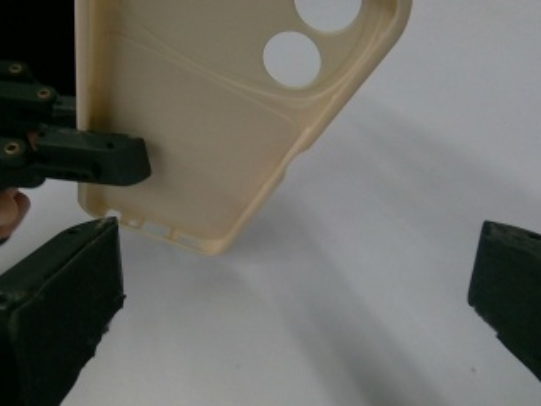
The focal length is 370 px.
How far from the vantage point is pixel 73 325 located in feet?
0.218

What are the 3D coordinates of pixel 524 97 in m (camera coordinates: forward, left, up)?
(0.229, -0.156, 0.065)

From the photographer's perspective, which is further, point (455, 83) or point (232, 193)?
point (455, 83)

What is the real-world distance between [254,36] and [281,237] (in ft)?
0.446

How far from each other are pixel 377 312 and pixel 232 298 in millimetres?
81

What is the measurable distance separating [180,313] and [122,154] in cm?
11.6

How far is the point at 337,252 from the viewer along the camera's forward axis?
0.209 meters

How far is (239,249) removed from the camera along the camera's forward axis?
23.3cm

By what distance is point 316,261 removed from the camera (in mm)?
210

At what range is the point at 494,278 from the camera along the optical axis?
0.078 meters

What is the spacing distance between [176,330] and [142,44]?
15.8cm

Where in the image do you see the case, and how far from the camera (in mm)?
[212,119], 135 mm

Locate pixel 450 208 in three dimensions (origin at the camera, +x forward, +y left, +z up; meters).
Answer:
(0.202, -0.097, -0.003)

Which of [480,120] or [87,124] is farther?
[480,120]

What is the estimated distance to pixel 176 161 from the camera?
0.510ft

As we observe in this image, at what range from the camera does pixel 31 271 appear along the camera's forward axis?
0.204ft

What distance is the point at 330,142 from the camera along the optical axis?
263 mm
